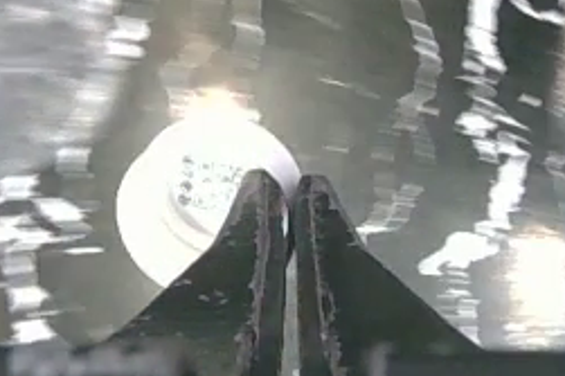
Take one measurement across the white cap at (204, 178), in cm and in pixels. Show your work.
Physical size ≈ 3.0 cm
Endpoints: (124, 237), (266, 134)
Size in pixels = sqrt((266 - 124)^2 + (237 - 134)^2) = 175 px
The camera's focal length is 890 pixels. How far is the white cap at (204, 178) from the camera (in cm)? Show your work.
Depth = focal length * physical size / size in pixels = 890 * 3.0 / 175 = 15.3 cm
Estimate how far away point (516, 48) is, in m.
0.273
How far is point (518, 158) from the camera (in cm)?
27.8
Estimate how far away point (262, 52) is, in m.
0.293
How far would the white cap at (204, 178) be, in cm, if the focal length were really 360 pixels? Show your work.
Depth = focal length * physical size / size in pixels = 360 * 3.0 / 175 = 6.2 cm
